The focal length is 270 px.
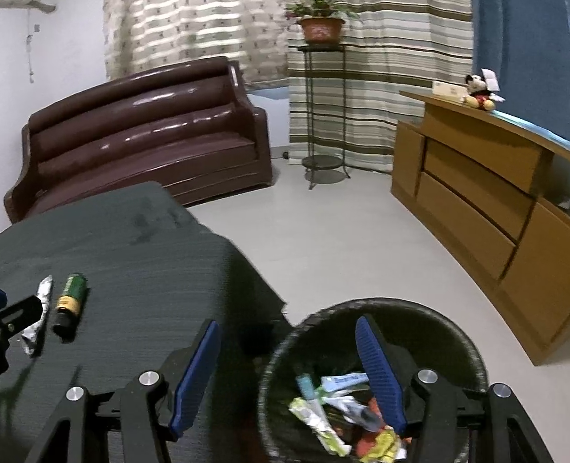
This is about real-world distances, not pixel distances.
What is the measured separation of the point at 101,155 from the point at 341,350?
2.023m

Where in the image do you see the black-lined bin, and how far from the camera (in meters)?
[452, 343], 0.240 meters

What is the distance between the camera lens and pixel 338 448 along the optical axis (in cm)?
22.7

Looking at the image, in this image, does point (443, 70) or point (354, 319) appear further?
point (443, 70)

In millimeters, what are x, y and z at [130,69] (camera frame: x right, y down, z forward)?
(-1286, -1394, 1720)

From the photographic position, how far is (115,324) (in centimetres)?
18.0

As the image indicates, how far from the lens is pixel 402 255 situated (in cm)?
113.8

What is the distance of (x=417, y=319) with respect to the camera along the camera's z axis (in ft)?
0.920

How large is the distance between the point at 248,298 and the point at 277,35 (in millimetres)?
2190

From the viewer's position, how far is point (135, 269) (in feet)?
0.780

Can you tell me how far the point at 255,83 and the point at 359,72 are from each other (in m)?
0.824

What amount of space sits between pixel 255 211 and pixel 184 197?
47.1 centimetres

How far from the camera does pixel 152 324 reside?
0.181 m

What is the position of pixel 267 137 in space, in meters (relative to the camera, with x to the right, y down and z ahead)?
(-0.110, -0.592, 1.643)

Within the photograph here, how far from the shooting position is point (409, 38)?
129.7cm

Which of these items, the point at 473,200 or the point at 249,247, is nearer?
the point at 473,200

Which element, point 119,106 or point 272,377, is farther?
point 119,106

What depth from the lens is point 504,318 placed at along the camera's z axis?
746 millimetres
